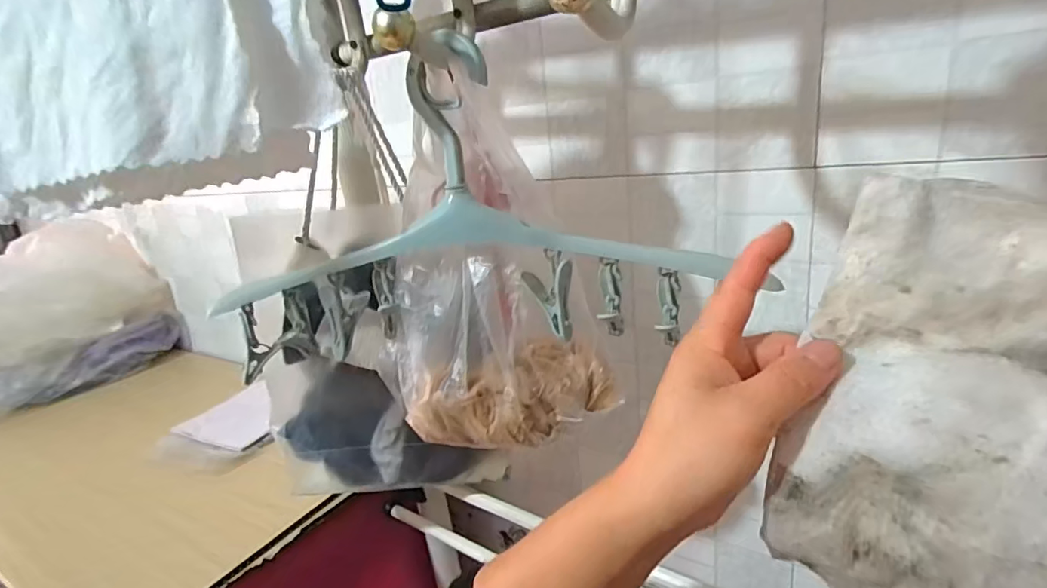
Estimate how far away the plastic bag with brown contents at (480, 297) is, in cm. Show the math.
Endpoints: (427, 74), (557, 437)
Physical size ≈ 26.8 cm
Apparent size = √((557 − 427)² + (437 − 74)²) = 386 px
Focal length ≈ 530 px
Distance from the camera = focal length × physical size / apparent size = 530 × 26.8 / 386 = 36.8 cm
